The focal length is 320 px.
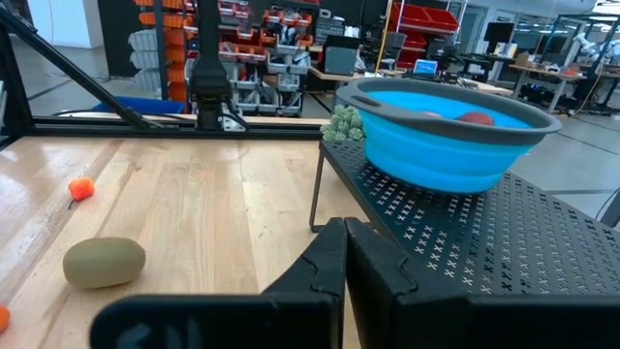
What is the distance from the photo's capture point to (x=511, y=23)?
470.1 cm

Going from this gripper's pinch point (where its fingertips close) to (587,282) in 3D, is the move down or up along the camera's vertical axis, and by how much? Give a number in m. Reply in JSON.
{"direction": "down", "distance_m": 0.053}

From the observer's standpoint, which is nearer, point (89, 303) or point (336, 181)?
point (89, 303)

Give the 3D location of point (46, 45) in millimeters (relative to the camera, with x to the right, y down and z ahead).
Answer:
(-489, -242, 567)

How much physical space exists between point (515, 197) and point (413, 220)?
0.141 metres

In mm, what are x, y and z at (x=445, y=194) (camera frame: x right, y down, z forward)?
(128, 17, 297)

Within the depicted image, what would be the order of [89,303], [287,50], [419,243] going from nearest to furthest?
[419,243] < [89,303] < [287,50]

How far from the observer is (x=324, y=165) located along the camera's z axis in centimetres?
66.7

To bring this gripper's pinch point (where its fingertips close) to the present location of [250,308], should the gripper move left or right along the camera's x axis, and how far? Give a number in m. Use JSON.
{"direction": "left", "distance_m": 0.017}

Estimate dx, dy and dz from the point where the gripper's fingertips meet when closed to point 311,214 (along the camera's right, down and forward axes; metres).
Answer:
(-0.011, 0.036, 0.337)

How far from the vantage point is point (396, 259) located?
0.072 m

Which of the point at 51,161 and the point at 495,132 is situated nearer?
the point at 495,132

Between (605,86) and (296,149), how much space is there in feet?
22.775

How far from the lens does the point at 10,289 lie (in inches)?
12.13

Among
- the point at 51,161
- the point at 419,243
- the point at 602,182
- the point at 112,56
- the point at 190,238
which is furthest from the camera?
the point at 112,56

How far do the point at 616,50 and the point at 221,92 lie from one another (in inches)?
264.43

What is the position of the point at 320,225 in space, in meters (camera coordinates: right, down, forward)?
(0.013, 0.072, 0.466)

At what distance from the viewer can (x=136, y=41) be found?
2.440m

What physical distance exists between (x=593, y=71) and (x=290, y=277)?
695.4 cm

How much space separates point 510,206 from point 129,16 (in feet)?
16.019

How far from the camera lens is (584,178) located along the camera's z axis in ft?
10.155

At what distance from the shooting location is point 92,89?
2.016ft

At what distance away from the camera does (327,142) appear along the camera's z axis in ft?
1.306

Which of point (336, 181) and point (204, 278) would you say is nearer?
point (204, 278)

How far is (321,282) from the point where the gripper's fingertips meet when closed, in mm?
49

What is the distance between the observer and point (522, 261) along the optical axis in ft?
0.731

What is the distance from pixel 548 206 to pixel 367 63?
272.7 centimetres
